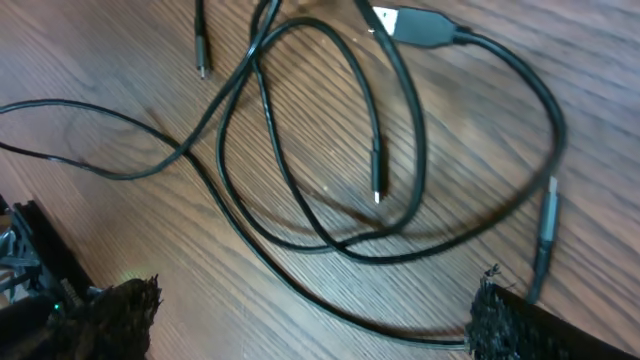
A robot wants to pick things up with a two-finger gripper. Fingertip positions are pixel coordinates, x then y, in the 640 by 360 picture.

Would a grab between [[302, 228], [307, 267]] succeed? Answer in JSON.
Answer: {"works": true}

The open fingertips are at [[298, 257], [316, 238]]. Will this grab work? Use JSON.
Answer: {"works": false, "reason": "slips"}

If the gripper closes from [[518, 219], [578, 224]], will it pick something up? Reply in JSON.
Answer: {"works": true}

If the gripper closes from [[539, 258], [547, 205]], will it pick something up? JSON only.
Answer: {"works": false, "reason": "too_narrow"}

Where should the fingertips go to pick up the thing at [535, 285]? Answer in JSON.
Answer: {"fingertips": [[508, 229], [580, 243]]}

